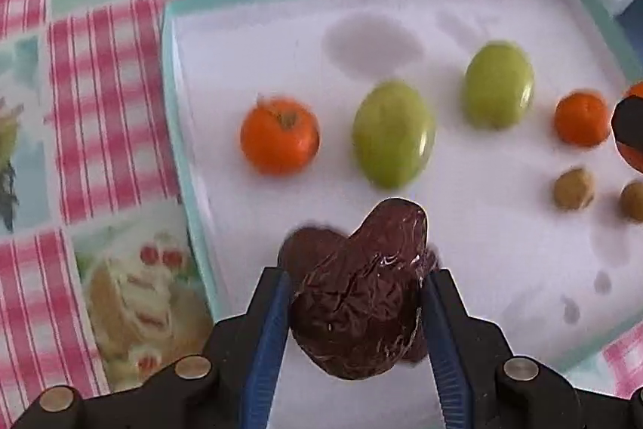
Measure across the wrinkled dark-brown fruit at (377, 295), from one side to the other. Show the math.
Real span ≈ 3.1 cm
Edge pixels: (334, 250), (416, 335)
Span in pixels = √((416 − 334)² + (335 − 250)²) = 118 px
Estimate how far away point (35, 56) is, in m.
0.21
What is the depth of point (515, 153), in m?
0.25
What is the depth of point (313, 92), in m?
0.24
